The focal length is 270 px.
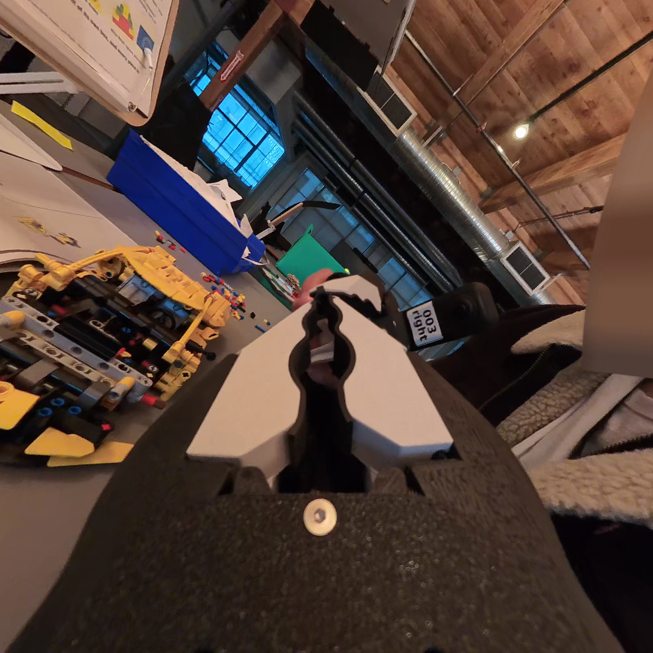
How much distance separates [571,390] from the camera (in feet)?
0.85

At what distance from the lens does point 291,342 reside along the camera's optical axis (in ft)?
0.33

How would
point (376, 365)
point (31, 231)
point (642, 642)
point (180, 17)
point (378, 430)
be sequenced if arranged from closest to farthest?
point (378, 430)
point (376, 365)
point (642, 642)
point (31, 231)
point (180, 17)

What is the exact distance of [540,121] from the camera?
9.046 feet

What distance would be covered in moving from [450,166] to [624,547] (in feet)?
15.66

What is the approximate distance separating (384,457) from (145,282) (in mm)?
254

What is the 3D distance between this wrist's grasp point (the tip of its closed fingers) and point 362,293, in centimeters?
5.6

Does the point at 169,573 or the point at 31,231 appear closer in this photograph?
the point at 169,573

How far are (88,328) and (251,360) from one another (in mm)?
138

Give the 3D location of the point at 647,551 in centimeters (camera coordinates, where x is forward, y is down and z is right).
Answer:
(16.2, 13.3, 19.0)

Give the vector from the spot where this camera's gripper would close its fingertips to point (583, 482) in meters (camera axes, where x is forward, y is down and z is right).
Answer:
(0.029, 0.118, 0.170)

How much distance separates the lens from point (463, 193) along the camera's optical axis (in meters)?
3.46

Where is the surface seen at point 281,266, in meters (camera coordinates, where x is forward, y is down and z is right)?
(1.531, -0.337, -0.252)

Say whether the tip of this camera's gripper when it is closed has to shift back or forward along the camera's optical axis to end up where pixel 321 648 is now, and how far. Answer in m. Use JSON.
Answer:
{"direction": "back", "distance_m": 0.116}

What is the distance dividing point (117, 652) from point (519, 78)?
3.95 meters

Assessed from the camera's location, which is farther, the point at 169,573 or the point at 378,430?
the point at 378,430

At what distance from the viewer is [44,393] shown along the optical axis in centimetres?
13.0

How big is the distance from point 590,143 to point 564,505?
3815 millimetres

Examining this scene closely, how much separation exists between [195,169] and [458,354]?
567.0cm

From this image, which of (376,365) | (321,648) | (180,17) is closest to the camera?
(321,648)

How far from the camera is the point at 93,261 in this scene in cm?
18.6

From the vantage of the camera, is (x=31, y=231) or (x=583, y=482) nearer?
(x=583, y=482)

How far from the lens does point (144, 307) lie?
0.718 ft

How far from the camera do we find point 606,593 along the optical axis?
16.3 centimetres

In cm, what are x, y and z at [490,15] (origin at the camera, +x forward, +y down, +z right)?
(237.3, -269.2, 142.5)

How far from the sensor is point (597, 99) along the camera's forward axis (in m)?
2.28

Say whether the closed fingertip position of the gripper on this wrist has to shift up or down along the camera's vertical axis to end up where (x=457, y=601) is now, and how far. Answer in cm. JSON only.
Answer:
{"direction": "down", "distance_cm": 5.5}
